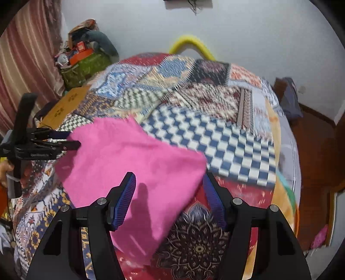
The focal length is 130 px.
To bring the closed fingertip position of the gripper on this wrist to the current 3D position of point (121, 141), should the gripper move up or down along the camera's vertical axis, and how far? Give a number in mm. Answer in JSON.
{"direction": "up", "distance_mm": 37}

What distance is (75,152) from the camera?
21.7cm

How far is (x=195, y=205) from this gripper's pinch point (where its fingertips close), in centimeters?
5.5

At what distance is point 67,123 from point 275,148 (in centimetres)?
69.9

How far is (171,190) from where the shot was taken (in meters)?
0.150

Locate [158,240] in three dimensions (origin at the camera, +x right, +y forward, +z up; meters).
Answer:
(-0.011, 0.121, -0.112)

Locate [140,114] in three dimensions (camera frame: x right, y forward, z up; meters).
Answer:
(-0.059, 0.275, 0.059)

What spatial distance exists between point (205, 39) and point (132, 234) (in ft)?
4.396

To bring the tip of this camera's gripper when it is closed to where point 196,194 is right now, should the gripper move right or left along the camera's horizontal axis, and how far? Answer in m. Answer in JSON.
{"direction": "right", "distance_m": 0.034}

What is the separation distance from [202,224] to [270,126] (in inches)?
9.34

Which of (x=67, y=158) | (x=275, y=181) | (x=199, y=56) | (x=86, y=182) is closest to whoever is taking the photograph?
(x=275, y=181)

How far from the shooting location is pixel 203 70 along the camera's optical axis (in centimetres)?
43.6

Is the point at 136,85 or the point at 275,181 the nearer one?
the point at 275,181

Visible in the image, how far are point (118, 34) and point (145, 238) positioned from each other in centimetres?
169.2

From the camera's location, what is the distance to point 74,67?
1016 millimetres

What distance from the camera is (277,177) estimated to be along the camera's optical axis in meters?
0.150

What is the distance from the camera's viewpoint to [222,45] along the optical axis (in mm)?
885

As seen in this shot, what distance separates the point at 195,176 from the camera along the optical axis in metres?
0.156

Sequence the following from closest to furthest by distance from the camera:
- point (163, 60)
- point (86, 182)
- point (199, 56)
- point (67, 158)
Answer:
1. point (86, 182)
2. point (67, 158)
3. point (163, 60)
4. point (199, 56)

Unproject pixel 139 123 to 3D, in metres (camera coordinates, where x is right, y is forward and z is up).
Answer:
(-0.056, 0.253, 0.037)

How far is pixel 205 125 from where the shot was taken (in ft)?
0.737

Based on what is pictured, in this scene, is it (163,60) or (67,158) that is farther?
(163,60)

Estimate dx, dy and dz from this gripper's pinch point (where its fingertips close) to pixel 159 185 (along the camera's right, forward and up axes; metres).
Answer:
(-0.012, 0.025, -0.015)

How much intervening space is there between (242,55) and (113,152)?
130.1cm

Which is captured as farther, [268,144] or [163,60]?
[163,60]

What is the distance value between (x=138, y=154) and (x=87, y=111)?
0.418m

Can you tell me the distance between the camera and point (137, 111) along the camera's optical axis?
298mm
